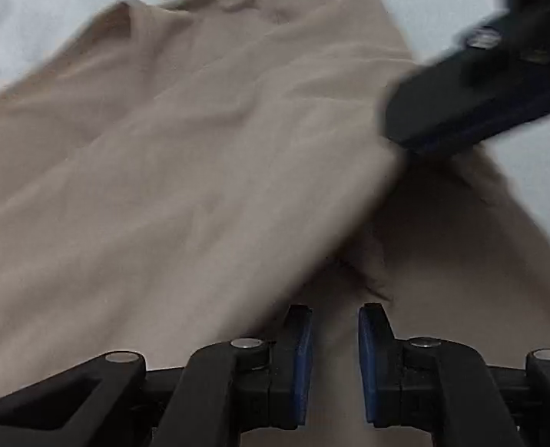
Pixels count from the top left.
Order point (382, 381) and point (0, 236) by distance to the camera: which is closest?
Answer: Point (382, 381).
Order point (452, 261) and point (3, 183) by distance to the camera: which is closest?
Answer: Point (452, 261).
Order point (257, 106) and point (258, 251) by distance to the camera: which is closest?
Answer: Point (258, 251).
